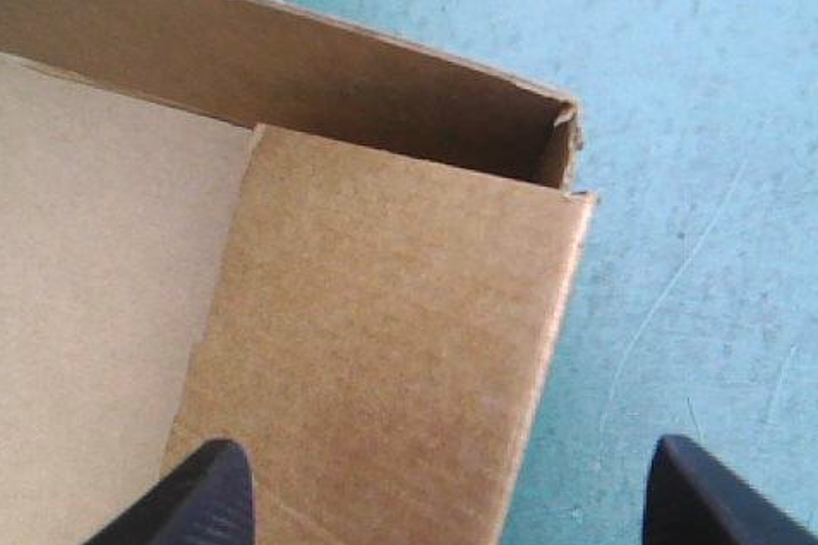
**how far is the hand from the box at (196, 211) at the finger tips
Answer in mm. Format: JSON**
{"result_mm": 174}

